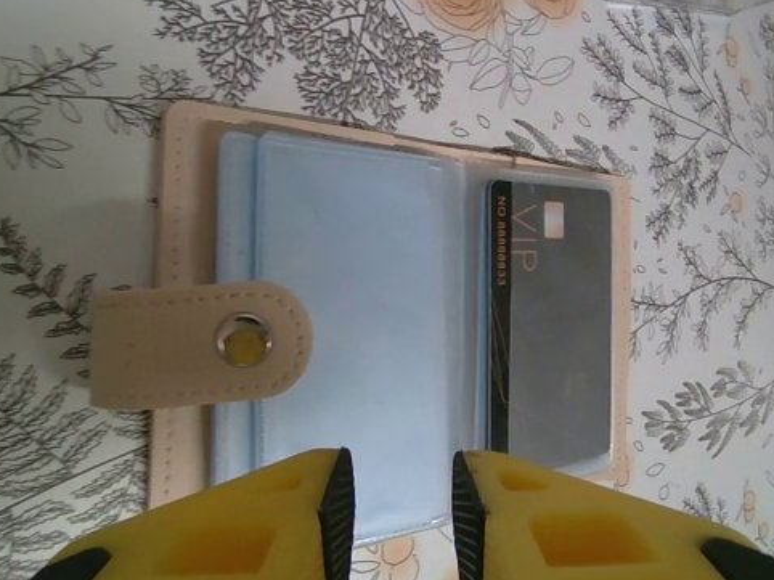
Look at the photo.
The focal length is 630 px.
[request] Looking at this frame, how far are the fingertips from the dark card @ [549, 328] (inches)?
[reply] 4.1 inches
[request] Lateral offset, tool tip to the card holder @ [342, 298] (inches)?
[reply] 0.6 inches to the left
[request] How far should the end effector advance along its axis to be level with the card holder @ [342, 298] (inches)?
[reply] 2.3 inches
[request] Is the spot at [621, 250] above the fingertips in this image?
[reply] yes
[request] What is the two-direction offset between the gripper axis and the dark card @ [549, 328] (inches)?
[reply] 1.7 inches to the right, 1.2 inches down
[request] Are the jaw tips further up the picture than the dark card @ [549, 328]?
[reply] no
